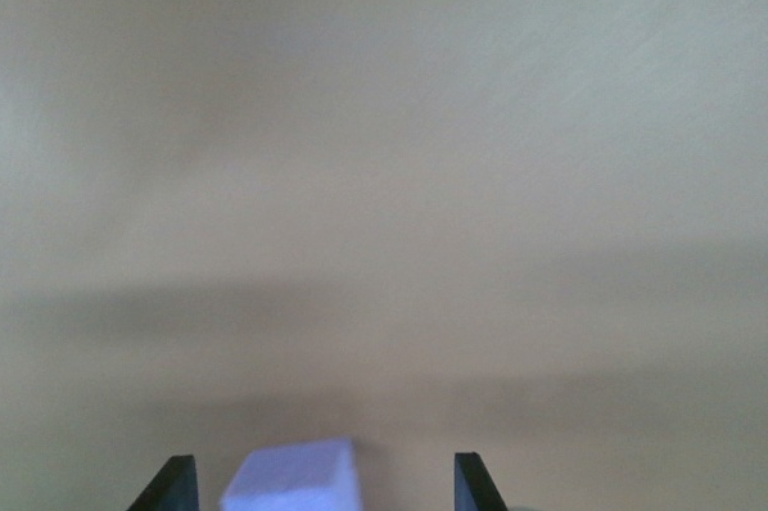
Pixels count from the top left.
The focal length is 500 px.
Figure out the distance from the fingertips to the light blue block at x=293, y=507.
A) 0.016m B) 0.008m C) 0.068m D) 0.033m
C) 0.068m
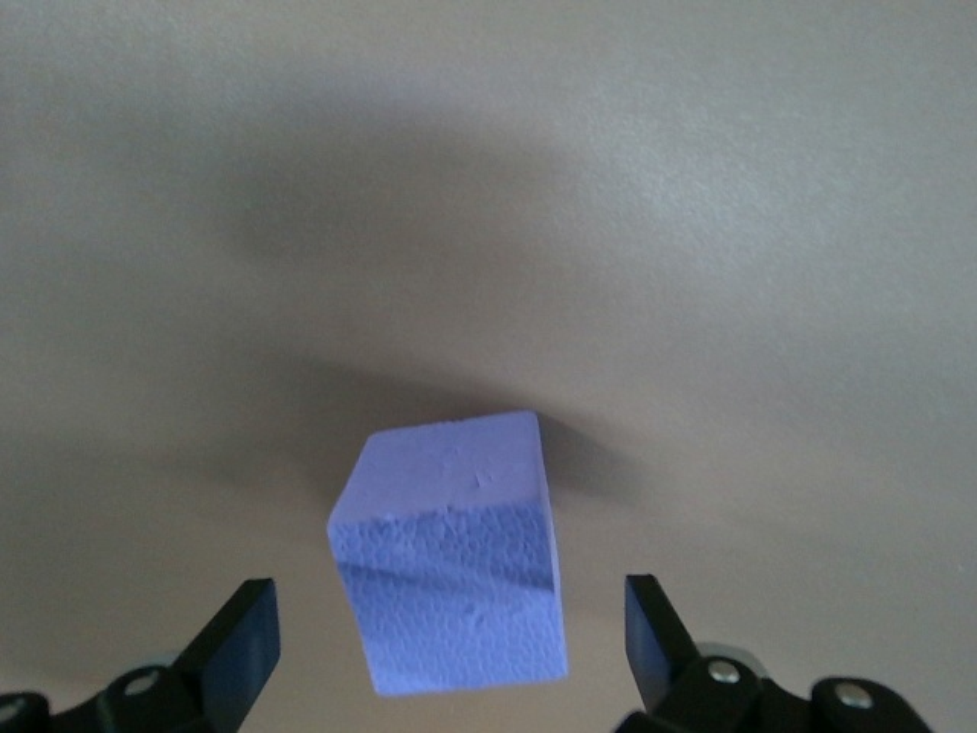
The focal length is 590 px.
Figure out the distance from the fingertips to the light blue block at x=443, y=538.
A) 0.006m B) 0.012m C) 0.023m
C) 0.023m
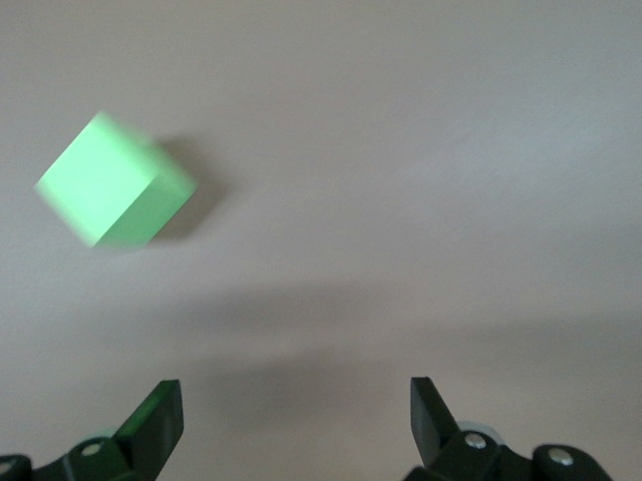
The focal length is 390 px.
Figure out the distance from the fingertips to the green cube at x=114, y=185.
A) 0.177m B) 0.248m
A) 0.177m
